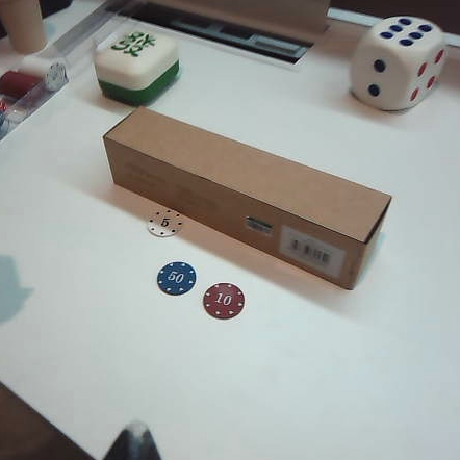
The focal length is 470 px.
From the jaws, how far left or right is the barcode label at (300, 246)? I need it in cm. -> right by 11.4
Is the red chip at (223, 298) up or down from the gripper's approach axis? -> down
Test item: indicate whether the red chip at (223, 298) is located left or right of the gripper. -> right
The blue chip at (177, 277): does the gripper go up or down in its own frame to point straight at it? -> down
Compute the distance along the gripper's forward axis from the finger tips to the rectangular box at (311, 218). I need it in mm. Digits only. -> 303
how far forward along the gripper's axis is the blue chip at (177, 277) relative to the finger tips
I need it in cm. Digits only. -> 31.8
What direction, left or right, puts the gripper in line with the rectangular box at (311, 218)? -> right
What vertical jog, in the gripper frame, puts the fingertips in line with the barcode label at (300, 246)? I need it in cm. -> down by 14.6
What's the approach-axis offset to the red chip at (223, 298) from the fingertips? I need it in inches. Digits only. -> 11.5
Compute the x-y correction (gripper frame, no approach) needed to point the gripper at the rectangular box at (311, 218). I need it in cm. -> right by 11.7; down by 11.1
